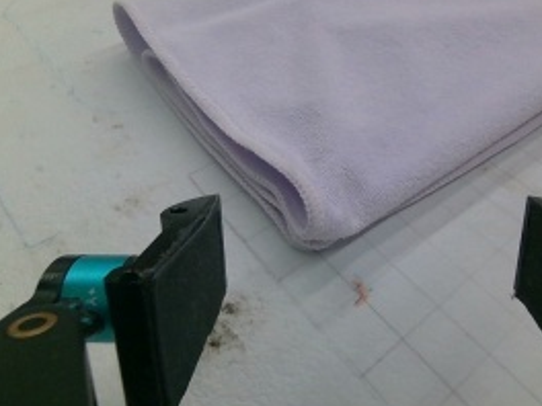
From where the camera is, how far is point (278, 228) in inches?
7.50

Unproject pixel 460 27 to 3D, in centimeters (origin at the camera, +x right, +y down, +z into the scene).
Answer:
(11.0, -10.2, 24.6)

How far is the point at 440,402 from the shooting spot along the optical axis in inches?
5.53

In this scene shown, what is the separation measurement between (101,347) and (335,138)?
0.122m

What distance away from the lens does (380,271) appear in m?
0.174

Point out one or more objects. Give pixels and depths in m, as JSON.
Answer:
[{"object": "towel", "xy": [407, 89], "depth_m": 0.220}]

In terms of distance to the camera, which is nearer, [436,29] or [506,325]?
[506,325]

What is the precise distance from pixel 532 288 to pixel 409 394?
0.069m

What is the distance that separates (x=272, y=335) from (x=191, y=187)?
8.1 cm

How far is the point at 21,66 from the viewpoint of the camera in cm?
28.0

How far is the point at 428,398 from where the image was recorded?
142mm

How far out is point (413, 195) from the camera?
190mm

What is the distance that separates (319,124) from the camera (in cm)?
20.3

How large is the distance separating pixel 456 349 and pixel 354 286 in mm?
44

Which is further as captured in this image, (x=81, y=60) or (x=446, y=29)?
(x=81, y=60)

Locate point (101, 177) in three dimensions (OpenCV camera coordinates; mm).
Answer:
(-77, -12, 217)

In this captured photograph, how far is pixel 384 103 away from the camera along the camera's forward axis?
0.213m

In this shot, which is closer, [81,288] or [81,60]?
[81,288]
